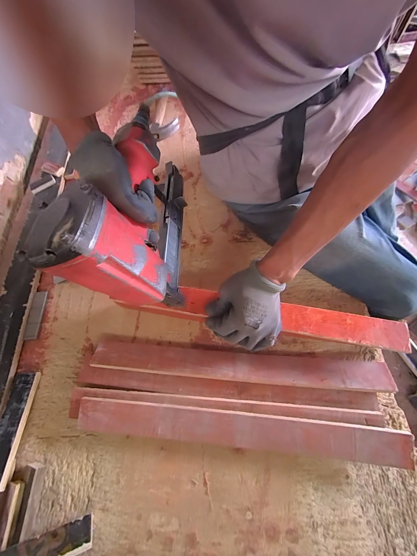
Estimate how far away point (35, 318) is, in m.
0.468
